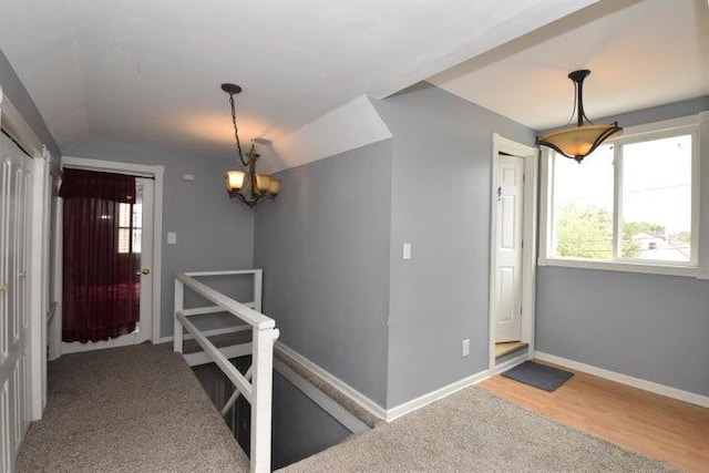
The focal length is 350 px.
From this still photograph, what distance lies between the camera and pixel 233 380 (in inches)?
81.0

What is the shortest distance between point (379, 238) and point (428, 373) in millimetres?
1116

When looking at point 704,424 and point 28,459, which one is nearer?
point 28,459

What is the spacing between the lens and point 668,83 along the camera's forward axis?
8.32 feet

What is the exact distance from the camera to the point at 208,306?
4.12m

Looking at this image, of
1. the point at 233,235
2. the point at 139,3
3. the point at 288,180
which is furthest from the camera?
the point at 233,235

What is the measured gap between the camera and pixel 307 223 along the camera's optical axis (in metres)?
3.35

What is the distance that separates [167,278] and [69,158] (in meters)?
1.51

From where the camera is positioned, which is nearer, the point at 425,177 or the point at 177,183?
the point at 425,177

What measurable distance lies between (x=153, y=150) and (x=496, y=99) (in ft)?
11.6

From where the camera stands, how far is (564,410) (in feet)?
8.58

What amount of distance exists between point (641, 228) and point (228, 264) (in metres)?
4.33

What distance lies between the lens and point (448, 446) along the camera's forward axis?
213cm

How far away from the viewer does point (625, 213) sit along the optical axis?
10.5ft

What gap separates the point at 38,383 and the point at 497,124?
4017 mm

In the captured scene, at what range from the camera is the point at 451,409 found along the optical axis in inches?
102

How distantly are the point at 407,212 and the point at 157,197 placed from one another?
2.93 metres

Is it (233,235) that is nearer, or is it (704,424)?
(704,424)

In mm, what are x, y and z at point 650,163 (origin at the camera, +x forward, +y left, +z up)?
(3086, -2617, 646)

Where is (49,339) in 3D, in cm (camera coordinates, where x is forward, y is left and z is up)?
(324, 283, -96)

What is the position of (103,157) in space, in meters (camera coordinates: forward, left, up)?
(3.60, 2.58, 0.81)

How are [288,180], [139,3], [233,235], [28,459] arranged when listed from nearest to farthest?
[139,3]
[28,459]
[288,180]
[233,235]

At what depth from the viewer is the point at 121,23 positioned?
1.60m
